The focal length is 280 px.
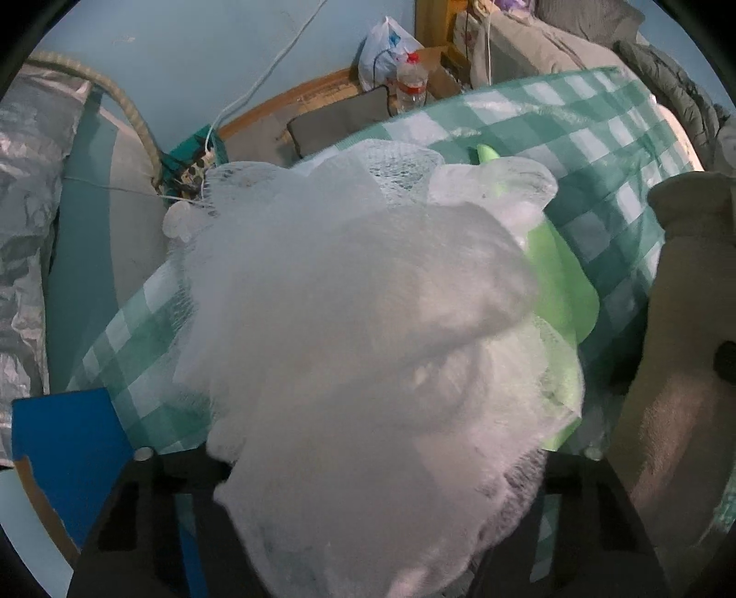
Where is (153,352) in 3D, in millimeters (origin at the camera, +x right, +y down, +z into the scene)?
(-160, 32, 166)

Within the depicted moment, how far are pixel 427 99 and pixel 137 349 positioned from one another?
3.519 ft

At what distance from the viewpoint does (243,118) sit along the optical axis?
2.931 ft

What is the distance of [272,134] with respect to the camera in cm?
93.3

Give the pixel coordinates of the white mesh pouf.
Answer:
[350,331]

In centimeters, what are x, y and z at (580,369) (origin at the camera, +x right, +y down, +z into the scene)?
(13.7, 3.8, 13.9)

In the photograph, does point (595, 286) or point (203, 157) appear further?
point (203, 157)

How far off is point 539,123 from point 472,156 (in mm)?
78

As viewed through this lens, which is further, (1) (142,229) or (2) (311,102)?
(2) (311,102)

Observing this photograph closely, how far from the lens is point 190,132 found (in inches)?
31.84

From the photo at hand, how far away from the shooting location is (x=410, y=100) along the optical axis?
77.1cm

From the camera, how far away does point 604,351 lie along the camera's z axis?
5.45 inches

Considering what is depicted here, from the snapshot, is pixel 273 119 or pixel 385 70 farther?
pixel 273 119

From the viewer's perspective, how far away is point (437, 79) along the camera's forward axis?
686 millimetres

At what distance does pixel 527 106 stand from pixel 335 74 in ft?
3.708

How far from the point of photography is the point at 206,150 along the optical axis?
84.7cm

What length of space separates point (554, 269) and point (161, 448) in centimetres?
31.3

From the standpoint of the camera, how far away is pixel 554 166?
0.149 m
